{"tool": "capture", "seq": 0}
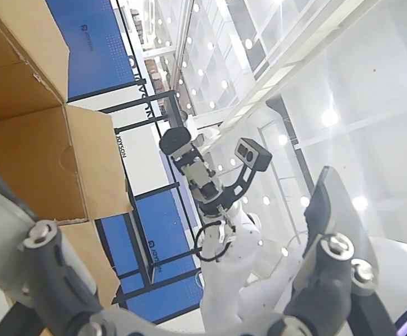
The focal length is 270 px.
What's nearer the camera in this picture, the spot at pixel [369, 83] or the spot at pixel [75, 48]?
The spot at pixel [75, 48]

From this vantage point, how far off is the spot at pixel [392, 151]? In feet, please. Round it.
17ft

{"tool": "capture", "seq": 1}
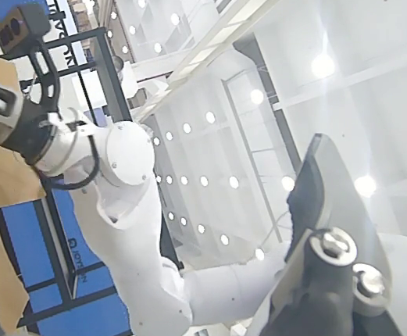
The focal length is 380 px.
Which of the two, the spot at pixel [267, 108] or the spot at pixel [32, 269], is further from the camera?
The spot at pixel [267, 108]

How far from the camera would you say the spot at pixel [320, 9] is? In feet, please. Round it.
19ft

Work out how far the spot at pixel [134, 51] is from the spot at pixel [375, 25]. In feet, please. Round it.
12ft

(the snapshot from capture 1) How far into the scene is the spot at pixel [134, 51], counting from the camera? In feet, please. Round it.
20ft

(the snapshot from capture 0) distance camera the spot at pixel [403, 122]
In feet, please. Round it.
16ft

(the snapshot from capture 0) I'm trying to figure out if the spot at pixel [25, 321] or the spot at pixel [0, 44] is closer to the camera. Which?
The spot at pixel [25, 321]

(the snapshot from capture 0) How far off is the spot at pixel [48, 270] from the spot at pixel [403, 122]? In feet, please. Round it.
20ft

